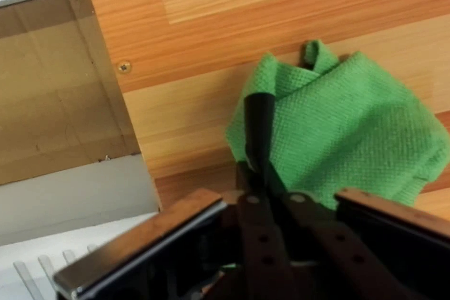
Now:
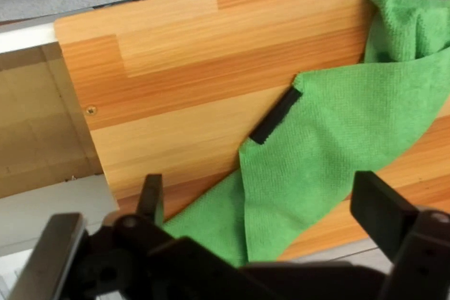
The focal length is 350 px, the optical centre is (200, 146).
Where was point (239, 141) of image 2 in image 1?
hidden
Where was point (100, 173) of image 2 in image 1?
[136, 152]
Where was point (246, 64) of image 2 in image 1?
[321, 5]
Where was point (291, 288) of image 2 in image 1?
on the gripper
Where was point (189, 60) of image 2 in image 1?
[248, 0]
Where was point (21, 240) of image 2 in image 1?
[47, 224]
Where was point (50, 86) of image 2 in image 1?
[81, 50]
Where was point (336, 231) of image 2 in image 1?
hidden
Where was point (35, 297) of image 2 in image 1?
on the gripper
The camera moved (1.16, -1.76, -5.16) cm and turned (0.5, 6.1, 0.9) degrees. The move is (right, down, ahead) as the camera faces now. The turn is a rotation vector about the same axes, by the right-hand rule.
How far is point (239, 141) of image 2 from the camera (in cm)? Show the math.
Same point in image 1: hidden, so can't triangulate
Depth by eye ≈ 27.6 cm
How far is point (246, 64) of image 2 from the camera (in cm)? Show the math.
Same point in image 1: (321, 5)
Lens distortion: small
With the camera's turn undone = (321, 5) rotated by (-0.5, -6.1, -0.9) degrees = (278, 11)
Shift in y = 11 − 64 = -53 px
Pixels from centre = 11 − 146 = -135 px
Depth = (focal length × move down − pixels from centre × move ahead) / shift = (350 × (-1.76) − (-135) × (-5.16)) / (-53) = (-616 − 696.6) / (-53) = -1312.6 / (-53) = 24.8 cm
